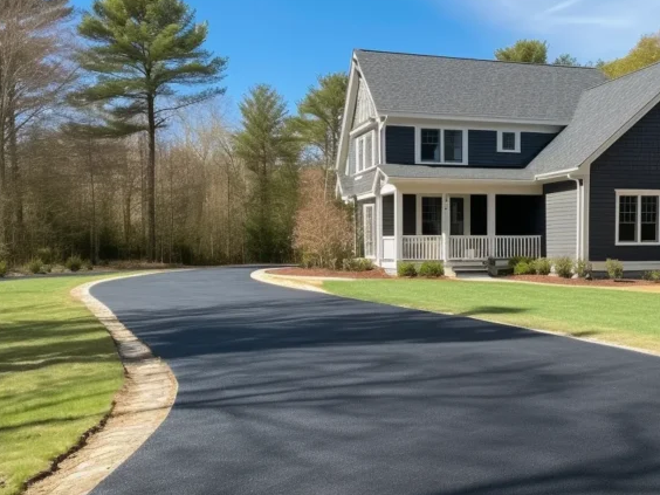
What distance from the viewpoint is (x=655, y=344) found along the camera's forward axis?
8163mm

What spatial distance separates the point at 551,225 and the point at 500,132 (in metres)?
4.20

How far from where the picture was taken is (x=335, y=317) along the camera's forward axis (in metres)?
11.2

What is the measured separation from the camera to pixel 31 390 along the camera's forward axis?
6.36m

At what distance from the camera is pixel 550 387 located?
19.7 ft

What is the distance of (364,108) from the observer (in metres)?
26.1

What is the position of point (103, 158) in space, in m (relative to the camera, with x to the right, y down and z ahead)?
(-10.35, -4.07, 32.43)

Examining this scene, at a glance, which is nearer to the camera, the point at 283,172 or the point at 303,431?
the point at 303,431

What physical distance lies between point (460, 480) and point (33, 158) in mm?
29648

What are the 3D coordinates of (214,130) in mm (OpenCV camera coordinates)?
(-6841, -7014, 41831)

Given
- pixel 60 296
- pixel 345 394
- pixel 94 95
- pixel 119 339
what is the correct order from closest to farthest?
pixel 345 394, pixel 119 339, pixel 60 296, pixel 94 95

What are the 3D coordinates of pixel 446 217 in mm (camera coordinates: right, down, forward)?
(3815, -986, 21782)

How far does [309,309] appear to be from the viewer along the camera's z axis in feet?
41.1

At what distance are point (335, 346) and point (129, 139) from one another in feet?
113

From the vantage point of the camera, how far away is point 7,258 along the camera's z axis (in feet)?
92.8

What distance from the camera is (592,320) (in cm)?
1044

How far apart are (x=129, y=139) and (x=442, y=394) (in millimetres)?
36952

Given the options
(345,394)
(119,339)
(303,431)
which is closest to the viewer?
(303,431)

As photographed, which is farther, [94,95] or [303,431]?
[94,95]

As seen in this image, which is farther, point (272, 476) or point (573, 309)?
point (573, 309)

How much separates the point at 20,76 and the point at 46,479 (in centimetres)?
2767

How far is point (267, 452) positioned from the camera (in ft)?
14.4

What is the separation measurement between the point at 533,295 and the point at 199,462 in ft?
39.1
